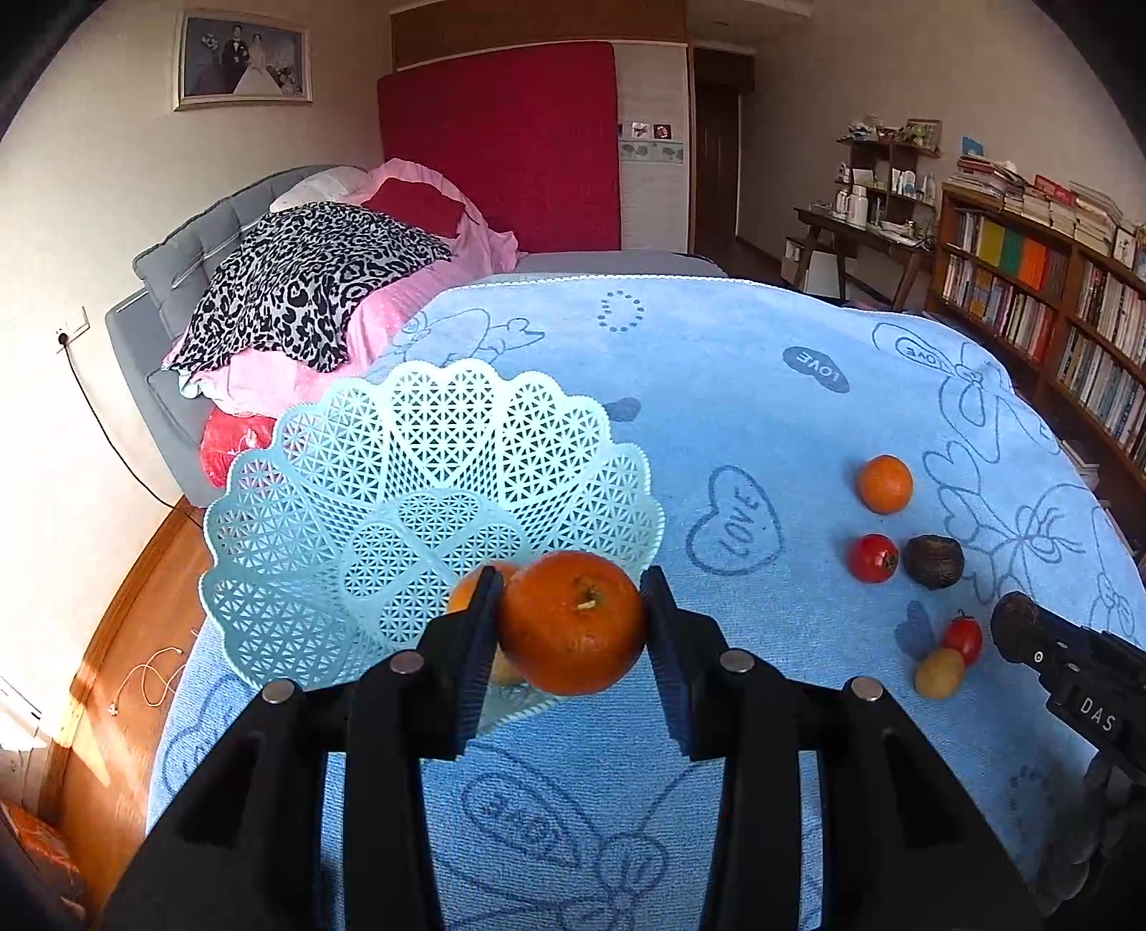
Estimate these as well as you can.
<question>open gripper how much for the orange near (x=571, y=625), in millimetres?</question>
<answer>35 mm</answer>
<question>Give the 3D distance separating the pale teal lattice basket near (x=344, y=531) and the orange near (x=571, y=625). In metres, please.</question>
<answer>0.187 m</answer>
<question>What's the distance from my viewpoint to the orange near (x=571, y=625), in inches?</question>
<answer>3.7 in</answer>
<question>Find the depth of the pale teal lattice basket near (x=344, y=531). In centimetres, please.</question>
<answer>22.9 cm</answer>
